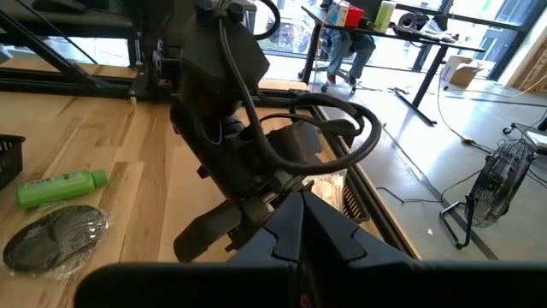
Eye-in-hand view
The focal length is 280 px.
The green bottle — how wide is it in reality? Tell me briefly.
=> The green bottle is roughly 3.2 centimeters across.
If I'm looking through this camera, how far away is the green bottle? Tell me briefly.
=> The estimated depth of the green bottle from the camera is 35.6 centimeters.
